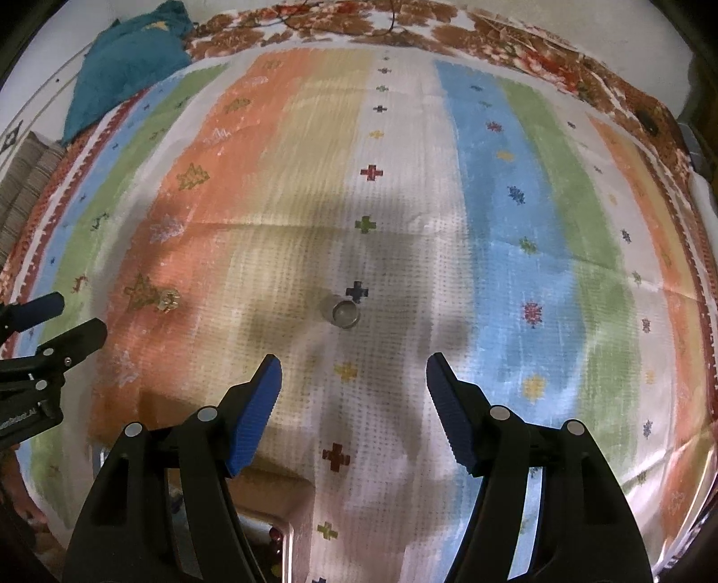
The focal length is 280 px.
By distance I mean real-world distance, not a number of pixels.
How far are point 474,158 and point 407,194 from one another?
95 millimetres

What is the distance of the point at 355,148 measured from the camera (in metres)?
0.243

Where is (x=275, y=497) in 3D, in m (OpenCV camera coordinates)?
(-0.043, 0.106, 0.110)

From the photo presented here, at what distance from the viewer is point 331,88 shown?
0.287 meters

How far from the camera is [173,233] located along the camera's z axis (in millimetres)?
211

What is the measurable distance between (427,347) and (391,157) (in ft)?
0.579

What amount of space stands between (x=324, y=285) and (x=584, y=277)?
9.30 inches

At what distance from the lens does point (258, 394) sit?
91 mm

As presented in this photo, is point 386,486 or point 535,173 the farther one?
point 535,173

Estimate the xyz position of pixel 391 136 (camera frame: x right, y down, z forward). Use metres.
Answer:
(0.034, -0.161, 0.249)

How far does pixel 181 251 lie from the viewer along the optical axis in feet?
0.672

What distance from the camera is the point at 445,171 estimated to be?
9.11 inches

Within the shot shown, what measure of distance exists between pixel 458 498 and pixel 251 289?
20.8 cm

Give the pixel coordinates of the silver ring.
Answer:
(346,313)

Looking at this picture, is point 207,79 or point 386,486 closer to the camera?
point 386,486

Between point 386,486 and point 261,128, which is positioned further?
point 261,128

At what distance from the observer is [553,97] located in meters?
0.328

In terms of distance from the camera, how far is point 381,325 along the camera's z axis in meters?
0.183
